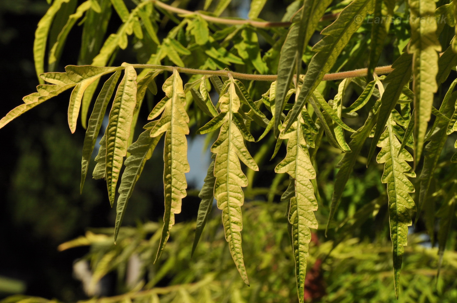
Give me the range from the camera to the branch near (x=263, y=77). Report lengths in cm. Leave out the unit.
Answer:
29.2
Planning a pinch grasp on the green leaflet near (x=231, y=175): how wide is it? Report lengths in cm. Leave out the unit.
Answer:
2.0
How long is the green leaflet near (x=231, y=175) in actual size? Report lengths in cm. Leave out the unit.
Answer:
9.8
